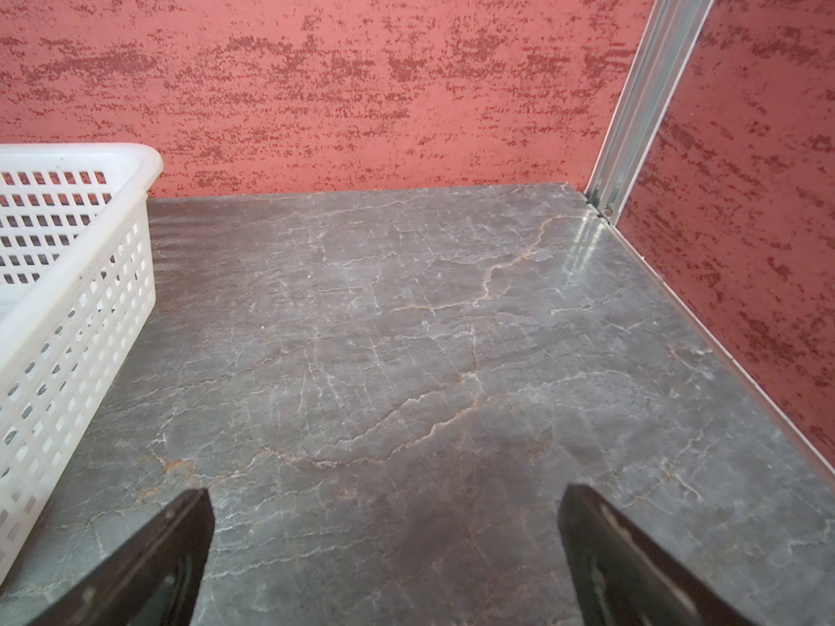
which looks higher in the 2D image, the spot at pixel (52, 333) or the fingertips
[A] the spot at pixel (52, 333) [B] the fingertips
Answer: [A]
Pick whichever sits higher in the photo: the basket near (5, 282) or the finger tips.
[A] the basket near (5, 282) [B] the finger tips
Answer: [A]
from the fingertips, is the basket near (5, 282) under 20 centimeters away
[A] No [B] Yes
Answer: [A]
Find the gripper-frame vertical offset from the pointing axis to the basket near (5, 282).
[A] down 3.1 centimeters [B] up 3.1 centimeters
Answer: [A]
